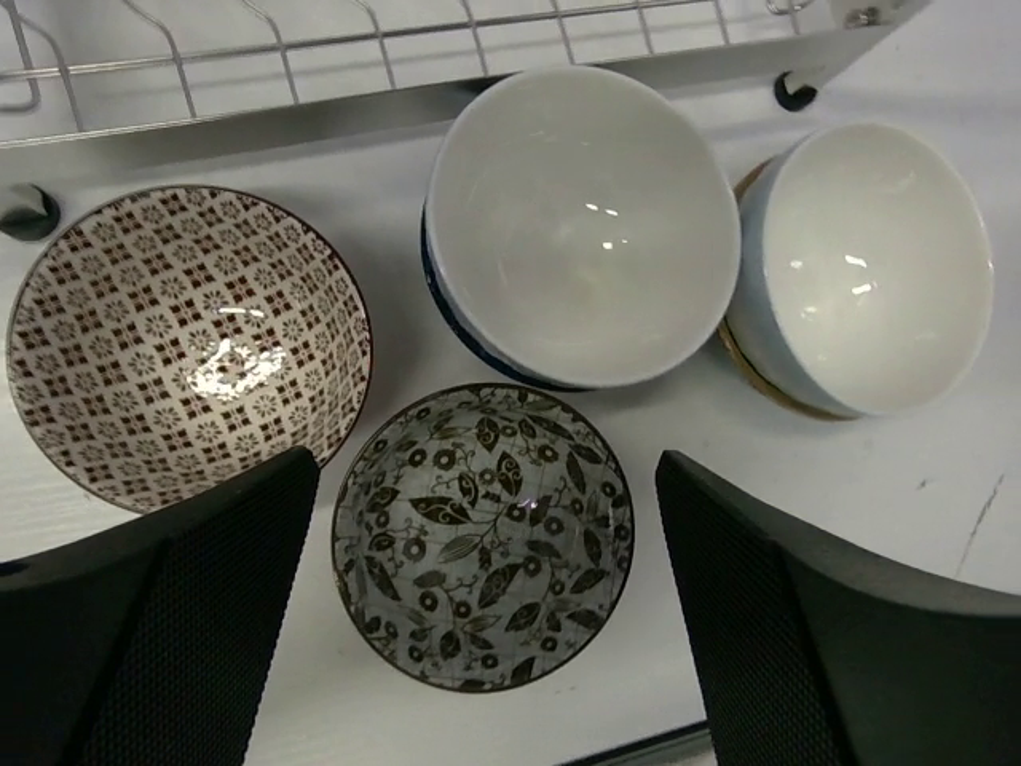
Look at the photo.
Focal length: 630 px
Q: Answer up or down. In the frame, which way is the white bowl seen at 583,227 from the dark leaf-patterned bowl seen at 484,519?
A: up
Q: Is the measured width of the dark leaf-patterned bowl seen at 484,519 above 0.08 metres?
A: yes
